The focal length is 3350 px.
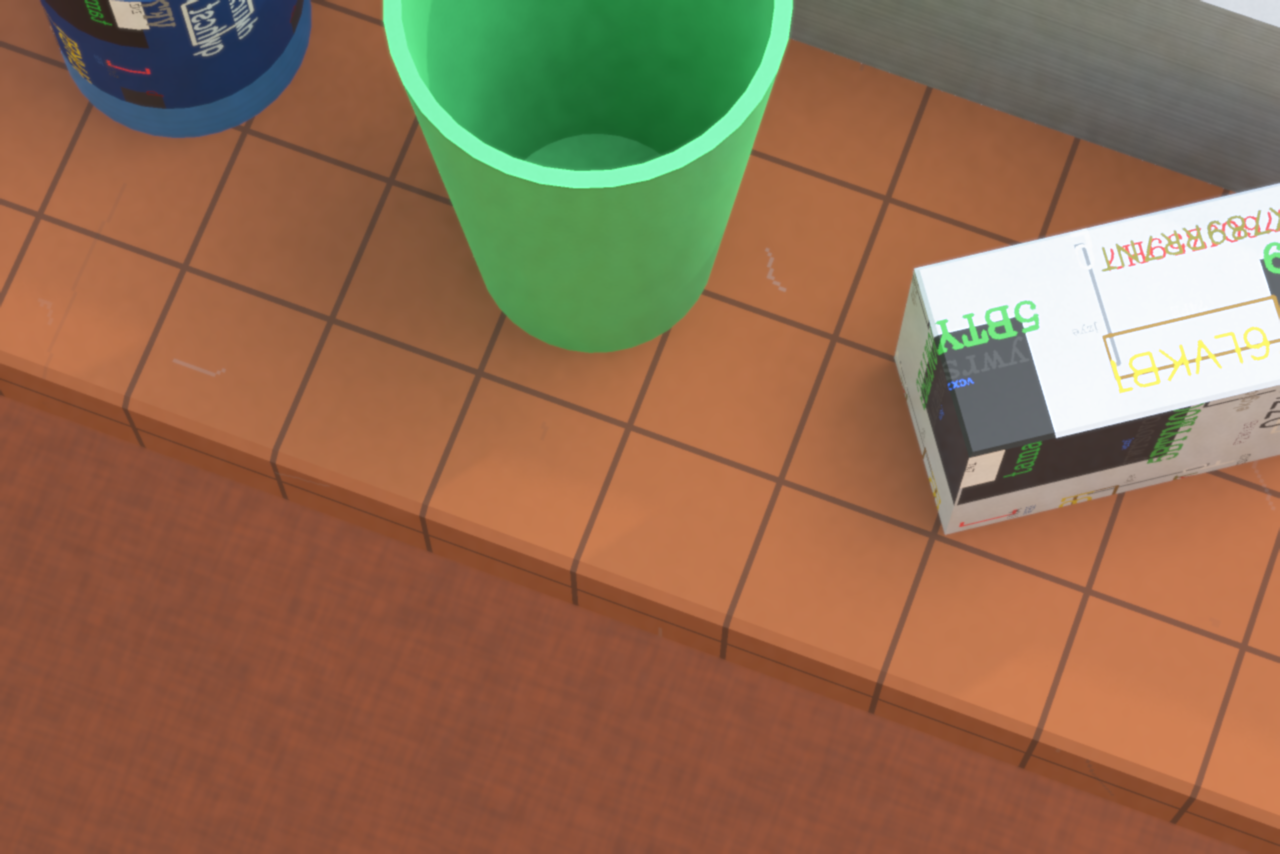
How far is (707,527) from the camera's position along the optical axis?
0.65 m

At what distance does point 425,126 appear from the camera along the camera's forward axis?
0.56 metres

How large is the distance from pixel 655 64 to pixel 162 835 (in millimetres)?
939

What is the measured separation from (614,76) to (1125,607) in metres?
0.14

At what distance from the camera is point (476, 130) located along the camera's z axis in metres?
0.64

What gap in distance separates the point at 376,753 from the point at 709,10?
958mm

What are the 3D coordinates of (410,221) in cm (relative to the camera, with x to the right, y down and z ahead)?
(-4.6, -4.1, 66.7)

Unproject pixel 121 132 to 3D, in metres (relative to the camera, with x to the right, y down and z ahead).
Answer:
(-0.104, -0.059, 0.673)

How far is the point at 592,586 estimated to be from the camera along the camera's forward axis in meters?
0.65

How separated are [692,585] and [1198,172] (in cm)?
13.2

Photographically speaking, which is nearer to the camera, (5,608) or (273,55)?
(273,55)

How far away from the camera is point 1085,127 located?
667 mm

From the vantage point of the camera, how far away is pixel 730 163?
1.875 feet

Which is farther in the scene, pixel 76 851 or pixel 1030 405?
pixel 76 851

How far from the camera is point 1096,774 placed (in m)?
0.64

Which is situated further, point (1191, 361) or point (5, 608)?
point (5, 608)

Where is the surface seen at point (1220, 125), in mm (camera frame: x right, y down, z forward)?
(112, -58, 643)

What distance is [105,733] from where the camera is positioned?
1.53m

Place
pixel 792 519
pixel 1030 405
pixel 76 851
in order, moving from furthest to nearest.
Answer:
pixel 76 851 > pixel 792 519 > pixel 1030 405

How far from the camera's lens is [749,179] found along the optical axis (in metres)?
0.67

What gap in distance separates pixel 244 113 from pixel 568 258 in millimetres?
108

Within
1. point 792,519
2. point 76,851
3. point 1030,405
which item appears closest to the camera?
point 1030,405

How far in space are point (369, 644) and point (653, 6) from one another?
949 mm
